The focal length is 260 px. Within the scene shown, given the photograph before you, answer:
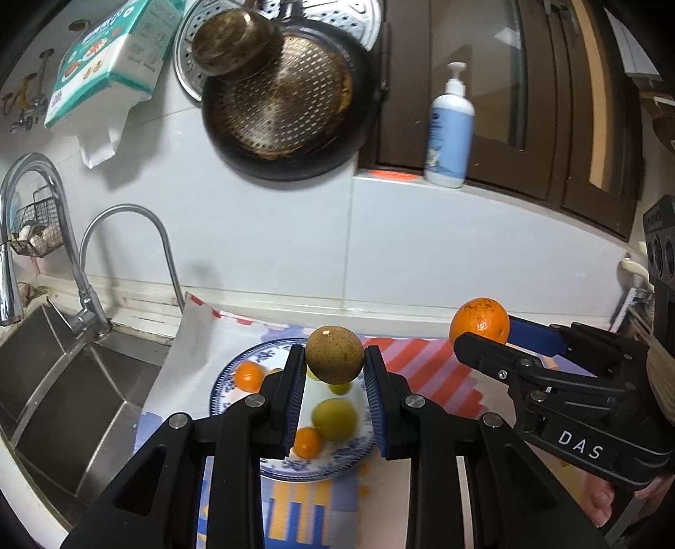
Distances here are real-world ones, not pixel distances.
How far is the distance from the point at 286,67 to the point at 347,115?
9.1 centimetres

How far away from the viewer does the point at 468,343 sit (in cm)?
13.2

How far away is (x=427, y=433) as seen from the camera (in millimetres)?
63

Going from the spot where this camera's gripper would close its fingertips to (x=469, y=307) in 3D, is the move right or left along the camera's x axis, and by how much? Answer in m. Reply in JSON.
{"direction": "right", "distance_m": 0.087}

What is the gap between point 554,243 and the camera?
31.9 centimetres

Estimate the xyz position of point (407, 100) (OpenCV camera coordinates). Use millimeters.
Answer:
(108, -277, 303)

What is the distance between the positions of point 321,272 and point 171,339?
0.943 feet

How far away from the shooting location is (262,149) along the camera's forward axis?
0.261 meters

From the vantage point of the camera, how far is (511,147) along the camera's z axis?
31.4 centimetres

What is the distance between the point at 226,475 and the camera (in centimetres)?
4.8

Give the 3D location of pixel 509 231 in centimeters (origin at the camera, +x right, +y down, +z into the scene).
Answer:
(26.5, -8.5, 32.2)

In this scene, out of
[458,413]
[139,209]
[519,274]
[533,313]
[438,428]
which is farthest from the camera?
[533,313]

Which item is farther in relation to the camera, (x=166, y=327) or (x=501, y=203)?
(x=166, y=327)

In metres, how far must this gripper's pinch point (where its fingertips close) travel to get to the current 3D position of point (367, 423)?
0.191

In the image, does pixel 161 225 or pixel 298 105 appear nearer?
pixel 298 105

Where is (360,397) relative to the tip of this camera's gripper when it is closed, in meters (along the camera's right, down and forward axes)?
(0.033, 0.104, 0.177)

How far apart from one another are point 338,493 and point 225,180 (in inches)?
15.98

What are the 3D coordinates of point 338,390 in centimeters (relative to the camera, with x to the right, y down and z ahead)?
(0.6, 12.9, 31.0)

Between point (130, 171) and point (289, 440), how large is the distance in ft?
1.549

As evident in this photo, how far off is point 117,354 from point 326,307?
0.406 meters

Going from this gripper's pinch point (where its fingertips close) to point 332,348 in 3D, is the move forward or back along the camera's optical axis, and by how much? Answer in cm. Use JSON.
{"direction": "back", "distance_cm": 2.1}

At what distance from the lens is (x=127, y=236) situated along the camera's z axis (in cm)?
36.8

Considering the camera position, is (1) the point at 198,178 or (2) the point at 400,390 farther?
(1) the point at 198,178

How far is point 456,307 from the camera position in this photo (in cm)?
39.6

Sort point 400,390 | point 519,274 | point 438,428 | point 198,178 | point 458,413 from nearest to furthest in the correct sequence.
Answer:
point 438,428 → point 400,390 → point 458,413 → point 198,178 → point 519,274

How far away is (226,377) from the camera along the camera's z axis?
1.015 ft

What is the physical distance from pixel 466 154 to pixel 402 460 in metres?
0.394
